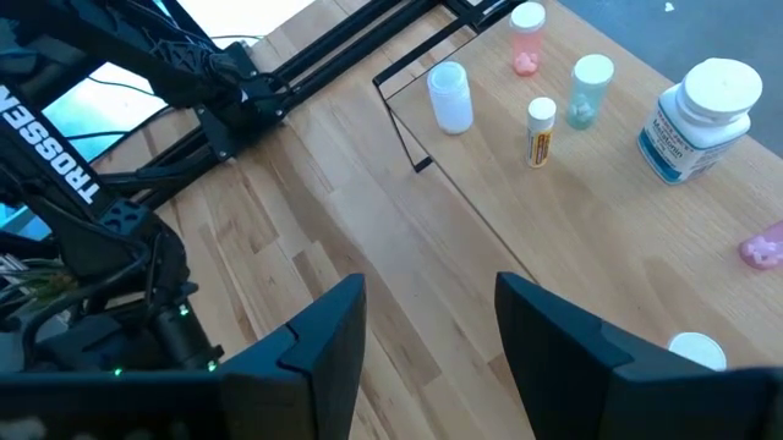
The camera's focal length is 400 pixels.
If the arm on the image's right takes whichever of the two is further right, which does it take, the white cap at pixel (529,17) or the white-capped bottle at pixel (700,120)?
the white-capped bottle
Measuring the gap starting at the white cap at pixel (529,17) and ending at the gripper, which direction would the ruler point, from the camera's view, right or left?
left
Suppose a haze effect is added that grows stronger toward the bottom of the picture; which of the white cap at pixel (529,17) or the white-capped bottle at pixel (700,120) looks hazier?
the white-capped bottle
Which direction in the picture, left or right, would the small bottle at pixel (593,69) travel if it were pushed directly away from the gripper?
right
